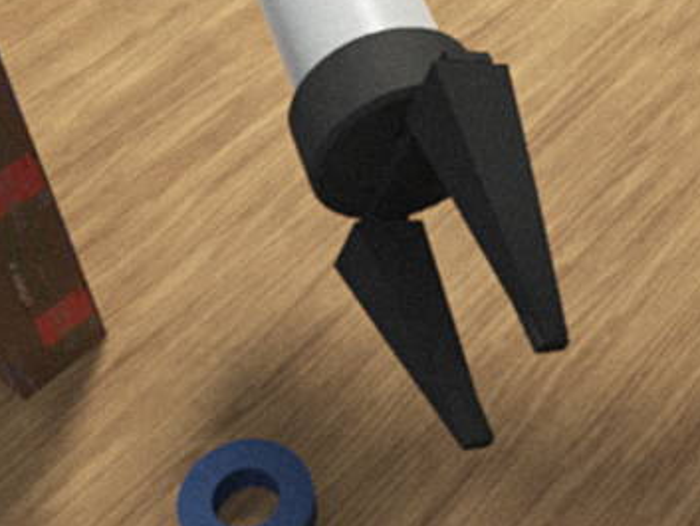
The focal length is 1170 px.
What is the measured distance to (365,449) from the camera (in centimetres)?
58.9

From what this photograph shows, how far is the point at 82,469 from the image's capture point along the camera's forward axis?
23.38 inches

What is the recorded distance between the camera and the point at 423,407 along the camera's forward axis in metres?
0.602

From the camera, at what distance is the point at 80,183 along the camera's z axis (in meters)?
0.718

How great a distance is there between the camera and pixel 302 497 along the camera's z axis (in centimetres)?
55.4

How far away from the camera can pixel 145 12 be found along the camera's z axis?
2.680 ft

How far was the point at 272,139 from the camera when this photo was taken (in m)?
0.732
